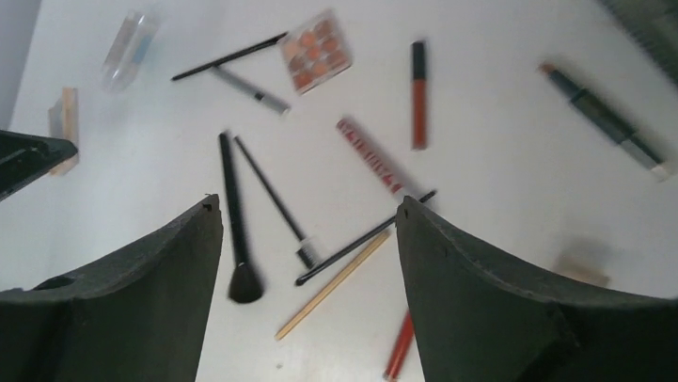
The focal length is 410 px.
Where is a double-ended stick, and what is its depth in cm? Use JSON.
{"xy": [608, 119], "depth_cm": 30.4}
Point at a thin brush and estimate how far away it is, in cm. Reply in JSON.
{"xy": [274, 195], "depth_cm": 43.1}
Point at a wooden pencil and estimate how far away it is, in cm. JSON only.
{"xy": [334, 285], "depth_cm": 38.3}
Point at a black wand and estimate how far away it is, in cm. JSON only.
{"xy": [364, 242], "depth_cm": 38.0}
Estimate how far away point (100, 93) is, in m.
0.594
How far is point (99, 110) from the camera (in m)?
0.588
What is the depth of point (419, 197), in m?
0.365
